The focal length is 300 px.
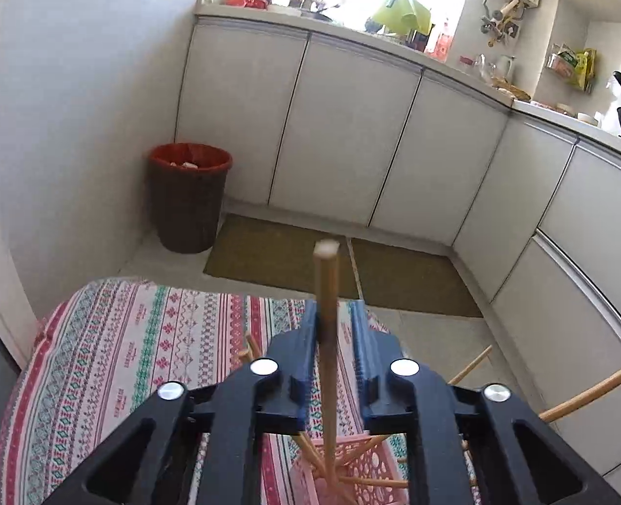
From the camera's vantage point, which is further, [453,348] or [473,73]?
[473,73]

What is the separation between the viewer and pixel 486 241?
100.7 centimetres

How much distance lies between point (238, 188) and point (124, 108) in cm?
56.5

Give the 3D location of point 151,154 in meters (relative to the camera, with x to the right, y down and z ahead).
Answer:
(-0.499, -0.293, 0.806)

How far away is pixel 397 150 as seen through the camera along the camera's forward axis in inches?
39.82

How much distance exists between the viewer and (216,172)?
0.809 metres

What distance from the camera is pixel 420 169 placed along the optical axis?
1.049 metres

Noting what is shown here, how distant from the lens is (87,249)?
22.95 inches

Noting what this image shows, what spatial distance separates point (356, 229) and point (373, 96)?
533mm

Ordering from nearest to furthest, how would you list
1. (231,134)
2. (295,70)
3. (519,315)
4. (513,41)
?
(519,315) < (295,70) < (231,134) < (513,41)

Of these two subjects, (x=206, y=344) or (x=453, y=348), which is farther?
(x=453, y=348)

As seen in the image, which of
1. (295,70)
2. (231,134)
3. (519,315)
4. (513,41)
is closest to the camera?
(519,315)

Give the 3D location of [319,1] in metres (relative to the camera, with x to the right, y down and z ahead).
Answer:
(0.011, -1.272, 1.140)

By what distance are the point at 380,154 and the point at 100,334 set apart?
0.992 metres

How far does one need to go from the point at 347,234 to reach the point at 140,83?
0.946m

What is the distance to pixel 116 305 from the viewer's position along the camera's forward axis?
386 millimetres

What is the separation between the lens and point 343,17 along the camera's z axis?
118.3cm

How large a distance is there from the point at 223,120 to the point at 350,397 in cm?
94.1

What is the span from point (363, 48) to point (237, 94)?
1.480 ft

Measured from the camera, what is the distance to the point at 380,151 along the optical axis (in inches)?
39.95

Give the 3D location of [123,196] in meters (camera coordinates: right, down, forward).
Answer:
(-0.532, -0.150, 0.724)

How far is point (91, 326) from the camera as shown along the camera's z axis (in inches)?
13.41
